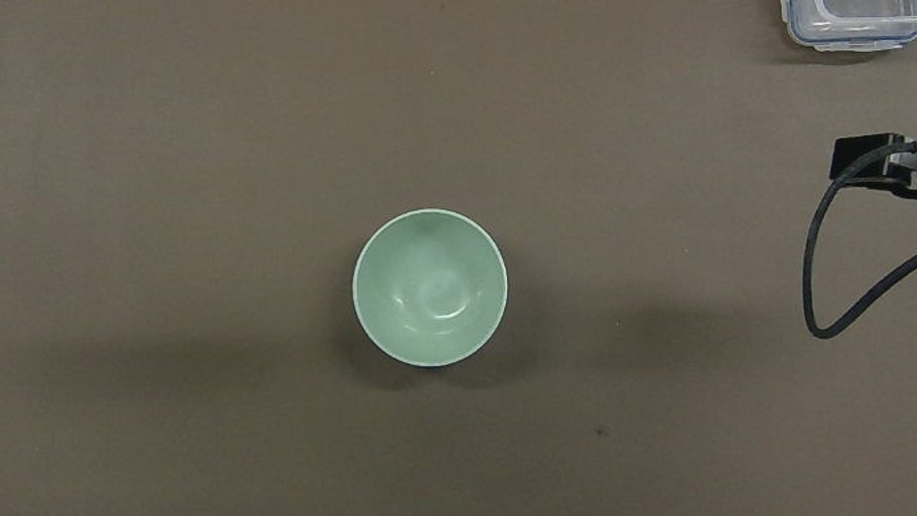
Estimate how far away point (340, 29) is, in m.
0.878
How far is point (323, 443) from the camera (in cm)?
83.7
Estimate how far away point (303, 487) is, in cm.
83.2
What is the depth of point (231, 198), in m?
0.857
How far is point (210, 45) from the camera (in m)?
0.880
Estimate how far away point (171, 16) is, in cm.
88.2
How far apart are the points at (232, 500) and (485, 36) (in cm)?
49.4
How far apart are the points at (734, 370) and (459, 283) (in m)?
0.269
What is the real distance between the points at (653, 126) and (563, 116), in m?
0.088
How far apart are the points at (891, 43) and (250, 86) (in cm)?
61.5
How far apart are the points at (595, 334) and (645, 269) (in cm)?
7.7
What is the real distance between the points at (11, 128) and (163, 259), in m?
0.196
